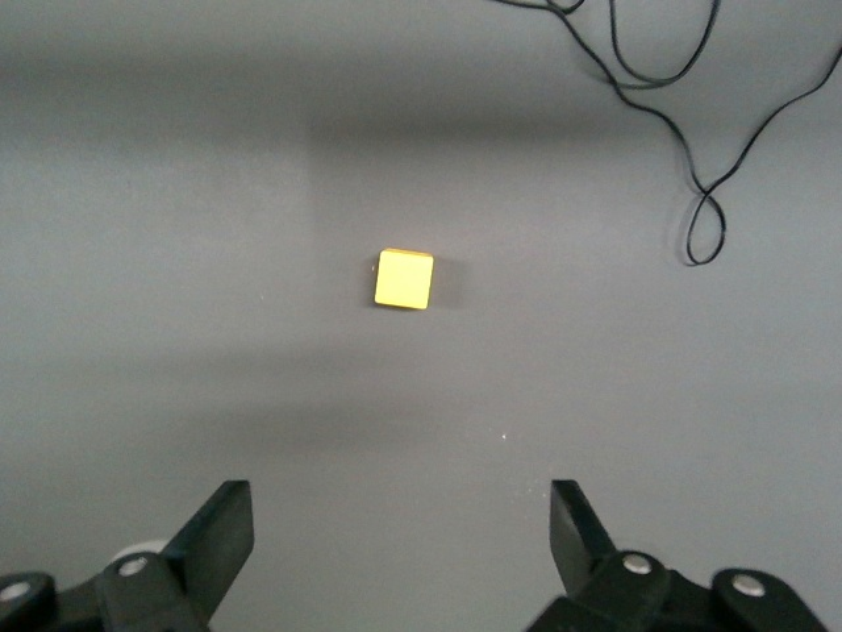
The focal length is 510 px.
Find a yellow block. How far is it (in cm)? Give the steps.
Location: (404, 270)
Opposite edges: (400, 305), (407, 250)
Span in the image = sqrt((407 - 400)^2 + (305 - 250)^2) = 55 px
Real span ≈ 5.3 cm
Depth = focal length * real span / span in the image = 510 * 5.3 / 55 = 49.1 cm
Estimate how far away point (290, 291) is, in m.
0.534
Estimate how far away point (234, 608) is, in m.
0.603
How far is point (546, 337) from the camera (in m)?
0.545
